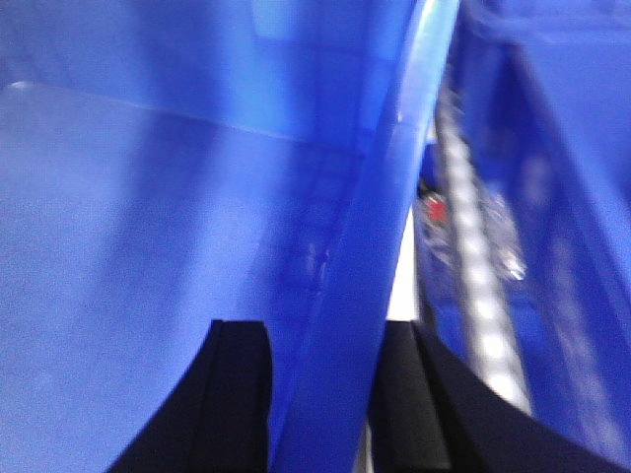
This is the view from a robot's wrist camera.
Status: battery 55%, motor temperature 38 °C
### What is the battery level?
55%

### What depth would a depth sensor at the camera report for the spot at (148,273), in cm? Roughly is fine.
30 cm

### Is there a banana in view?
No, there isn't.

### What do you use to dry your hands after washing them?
A towel

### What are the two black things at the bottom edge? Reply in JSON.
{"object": "gripper fingers"}

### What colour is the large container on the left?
The large container is blue.

